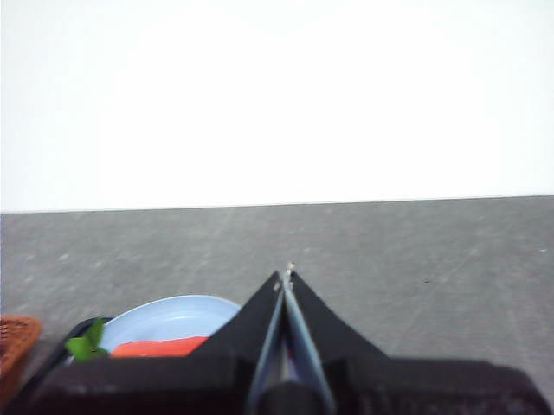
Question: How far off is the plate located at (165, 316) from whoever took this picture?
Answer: around 47.1 centimeters

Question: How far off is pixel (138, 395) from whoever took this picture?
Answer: around 5.2 centimeters

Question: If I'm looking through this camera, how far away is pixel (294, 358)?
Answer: around 10.6 centimeters

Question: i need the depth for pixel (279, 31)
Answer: around 67.7 centimeters

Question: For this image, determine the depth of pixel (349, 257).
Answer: around 60.5 centimeters

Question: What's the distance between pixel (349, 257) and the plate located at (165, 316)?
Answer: around 28.3 centimeters

